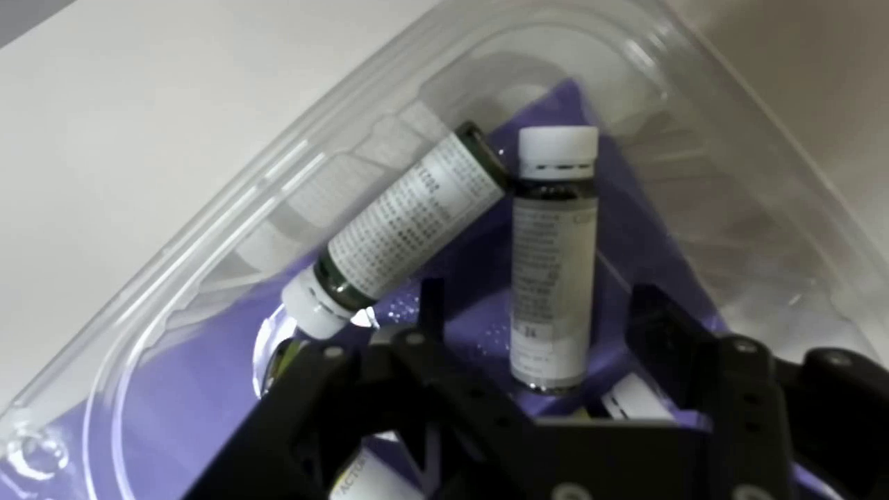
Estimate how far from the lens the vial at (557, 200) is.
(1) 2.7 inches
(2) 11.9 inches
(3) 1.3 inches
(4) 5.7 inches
(4) 5.7 inches

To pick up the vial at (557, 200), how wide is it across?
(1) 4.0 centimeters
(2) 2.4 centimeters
(2) 2.4 centimeters

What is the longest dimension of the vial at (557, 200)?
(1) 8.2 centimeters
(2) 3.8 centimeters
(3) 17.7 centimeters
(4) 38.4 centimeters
(1) 8.2 centimeters

